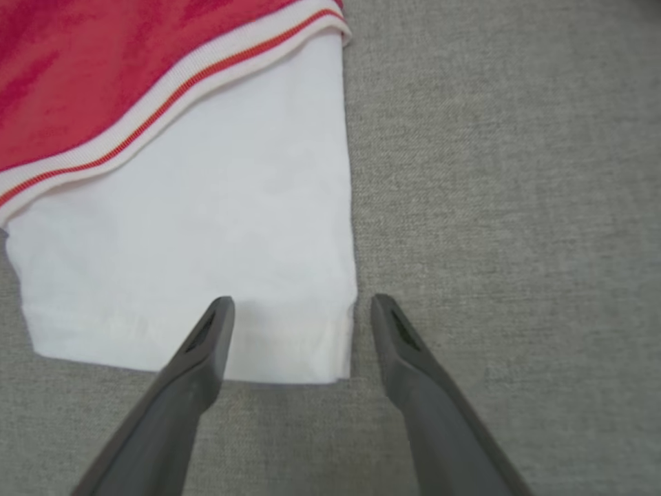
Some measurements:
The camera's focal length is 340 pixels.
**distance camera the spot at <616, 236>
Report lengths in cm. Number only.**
9.6

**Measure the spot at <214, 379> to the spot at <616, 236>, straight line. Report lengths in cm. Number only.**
11.1

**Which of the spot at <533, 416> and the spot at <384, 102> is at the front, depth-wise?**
spot at <533, 416>

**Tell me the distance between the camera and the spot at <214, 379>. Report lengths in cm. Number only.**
7.8

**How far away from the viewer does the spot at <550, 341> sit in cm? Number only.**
9.3

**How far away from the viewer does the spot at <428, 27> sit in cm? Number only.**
12.5

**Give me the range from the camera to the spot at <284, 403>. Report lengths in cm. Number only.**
9.9

